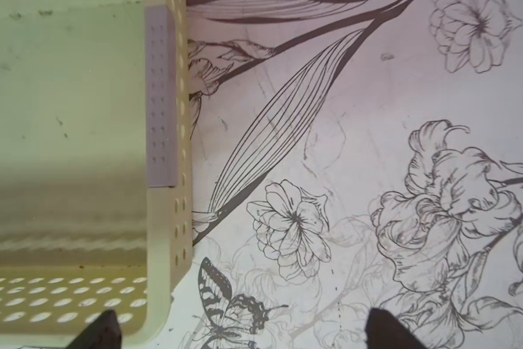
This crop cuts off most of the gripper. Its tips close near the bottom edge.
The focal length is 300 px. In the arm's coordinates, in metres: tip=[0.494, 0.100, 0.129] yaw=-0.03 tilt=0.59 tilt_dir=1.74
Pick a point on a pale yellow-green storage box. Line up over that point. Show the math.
Pale yellow-green storage box: at (8, 117)
Spot straight below the gripper: (267, 257)
Gap right in the picture ≈ -0.207 m
Gap up in the picture ≈ 0.094 m
Picture right, in the arm's axes = (cos(yaw), sin(yaw)) = (cos(-0.03), sin(-0.03)) = (1.000, -0.030)
Picture up, in the arm's axes = (-sin(yaw), cos(yaw)) = (0.030, 1.000)
Move = gap right × picture right + gap up × picture up = -0.207 × (1.000, -0.030) + 0.094 × (0.030, 1.000) = (-0.204, 0.100) m
Target = tip + move = (0.494, 0.100) + (-0.204, 0.100) = (0.290, 0.200) m
Distance to move = √((-0.204)² + 0.100²) = 0.227 m
Lined up already (within 0.02 m)? 0.227 ≥ 0.02, so no
